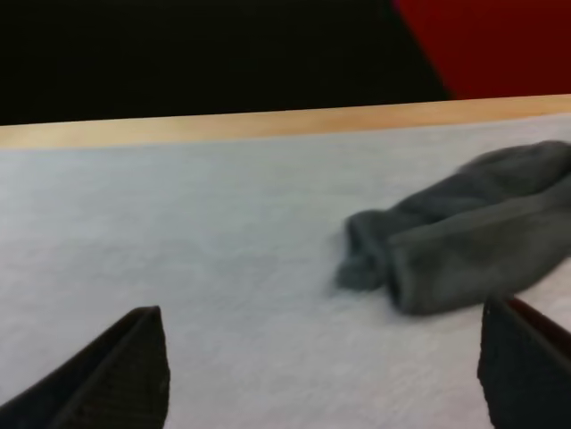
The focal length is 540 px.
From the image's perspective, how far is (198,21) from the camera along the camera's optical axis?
818 mm

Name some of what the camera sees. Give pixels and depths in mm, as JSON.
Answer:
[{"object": "towel", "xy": [464, 232], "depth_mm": 412}]

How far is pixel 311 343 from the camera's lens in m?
0.427

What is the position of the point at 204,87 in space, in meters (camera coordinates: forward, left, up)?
(0.887, 0.142, 0.221)

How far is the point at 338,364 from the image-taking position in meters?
0.411

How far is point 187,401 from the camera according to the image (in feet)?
1.412

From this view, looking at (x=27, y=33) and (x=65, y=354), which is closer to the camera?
(x=65, y=354)

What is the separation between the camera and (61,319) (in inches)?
20.57

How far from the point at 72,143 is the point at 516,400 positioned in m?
0.691

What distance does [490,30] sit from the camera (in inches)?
30.96

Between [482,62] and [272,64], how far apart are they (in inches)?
12.60

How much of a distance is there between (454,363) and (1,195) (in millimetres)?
570

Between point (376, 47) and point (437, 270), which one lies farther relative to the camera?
point (376, 47)

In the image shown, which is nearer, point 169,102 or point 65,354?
point 65,354

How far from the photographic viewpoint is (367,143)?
53.3cm

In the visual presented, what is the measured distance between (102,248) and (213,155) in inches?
5.98

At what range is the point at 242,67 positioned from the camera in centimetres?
87.0

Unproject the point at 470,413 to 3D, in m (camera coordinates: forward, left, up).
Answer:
(0.364, -0.119, -0.127)
